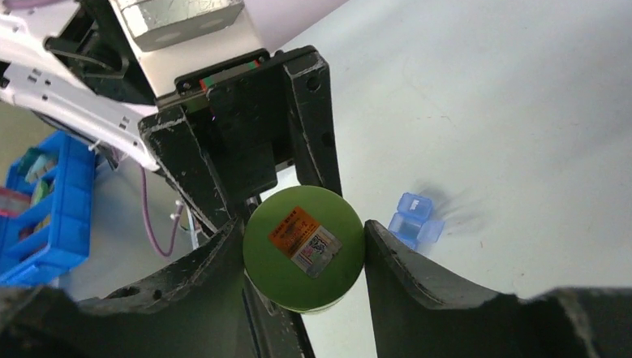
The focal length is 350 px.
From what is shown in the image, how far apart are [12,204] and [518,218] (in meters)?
0.984

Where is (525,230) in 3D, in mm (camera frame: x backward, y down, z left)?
(-401, 59, -239)

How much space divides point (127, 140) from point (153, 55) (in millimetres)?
343

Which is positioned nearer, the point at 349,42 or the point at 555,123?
the point at 555,123

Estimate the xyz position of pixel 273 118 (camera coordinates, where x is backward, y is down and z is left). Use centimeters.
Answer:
(-19.6, -3.4, 2.4)

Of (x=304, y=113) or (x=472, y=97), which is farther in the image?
(x=472, y=97)

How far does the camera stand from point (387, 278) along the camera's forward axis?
0.101 meters

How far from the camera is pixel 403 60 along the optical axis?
58.8 centimetres

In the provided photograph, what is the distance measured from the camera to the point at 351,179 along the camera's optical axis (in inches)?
20.70

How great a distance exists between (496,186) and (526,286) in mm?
122

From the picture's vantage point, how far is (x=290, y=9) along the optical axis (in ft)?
2.390

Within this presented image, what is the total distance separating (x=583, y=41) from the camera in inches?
18.63

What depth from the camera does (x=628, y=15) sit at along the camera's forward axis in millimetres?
465

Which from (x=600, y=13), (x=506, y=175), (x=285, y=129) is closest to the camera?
(x=285, y=129)

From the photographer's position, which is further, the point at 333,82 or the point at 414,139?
the point at 333,82

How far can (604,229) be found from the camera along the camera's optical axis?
0.371 m

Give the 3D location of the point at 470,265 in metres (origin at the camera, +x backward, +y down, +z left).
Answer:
(-0.407, 0.101, -0.180)

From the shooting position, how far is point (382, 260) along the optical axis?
0.358 feet

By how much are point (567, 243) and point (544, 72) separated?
238 mm

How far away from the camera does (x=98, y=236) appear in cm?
70.9

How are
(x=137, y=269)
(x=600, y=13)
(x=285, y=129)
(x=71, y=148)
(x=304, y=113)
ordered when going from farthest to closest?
(x=71, y=148) > (x=137, y=269) > (x=600, y=13) > (x=285, y=129) > (x=304, y=113)

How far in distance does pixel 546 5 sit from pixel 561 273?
1.295 feet

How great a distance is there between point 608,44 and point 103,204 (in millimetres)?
925
